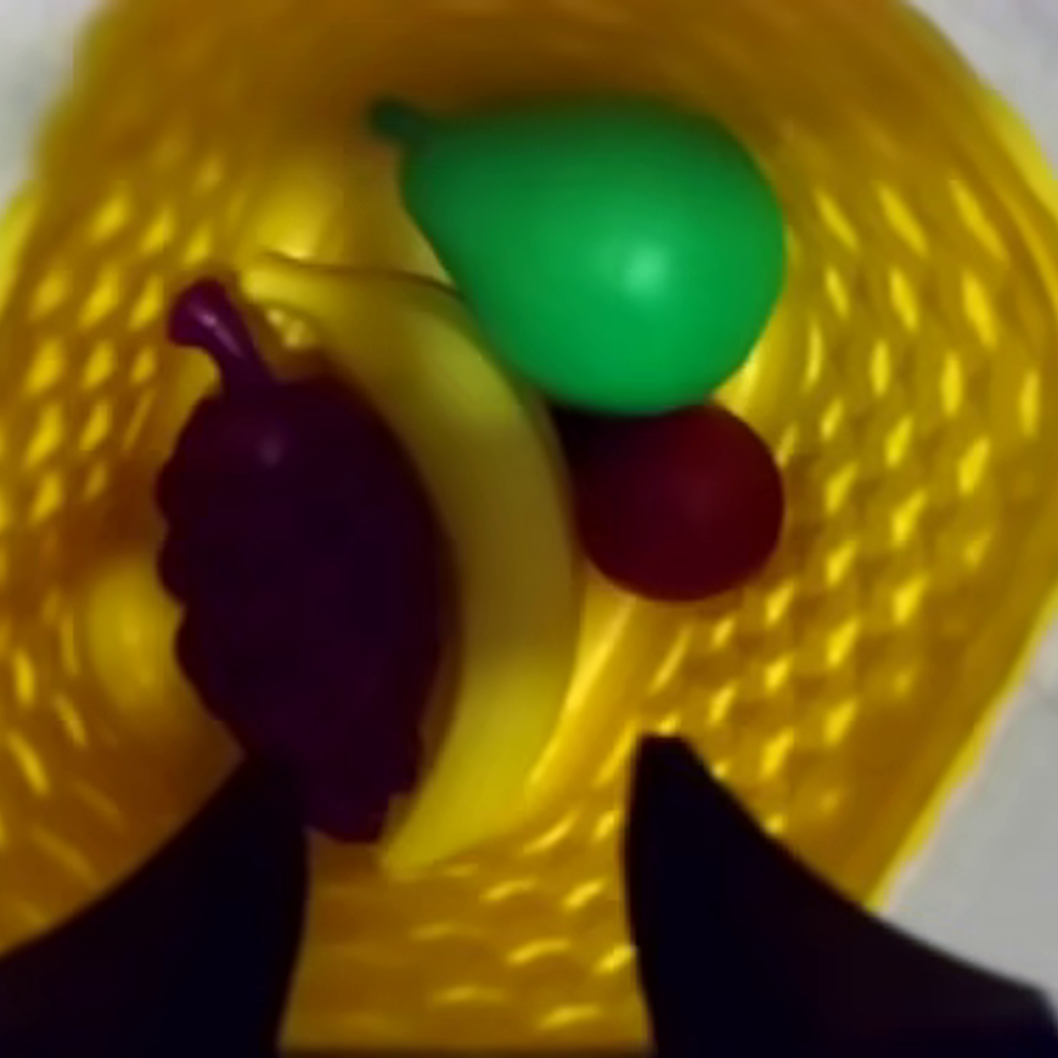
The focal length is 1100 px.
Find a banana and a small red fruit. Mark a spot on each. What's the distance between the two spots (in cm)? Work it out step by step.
Banana: at (493, 536), depth ≈ 22.2 cm
Small red fruit: at (679, 502), depth ≈ 22.0 cm
Offset across the image ≈ 3.8 cm
Depth offset = 22.2 − 22.0 = 0.2 cm
Straight-line distance = √(offset across the image² + depth offset²) = √(3.8² + 0.2²) = 3.8 cm
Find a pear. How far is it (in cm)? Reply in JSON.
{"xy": [603, 249], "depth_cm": 18.7}
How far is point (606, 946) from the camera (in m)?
0.229
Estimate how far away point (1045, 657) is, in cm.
29.0
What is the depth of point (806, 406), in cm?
23.9
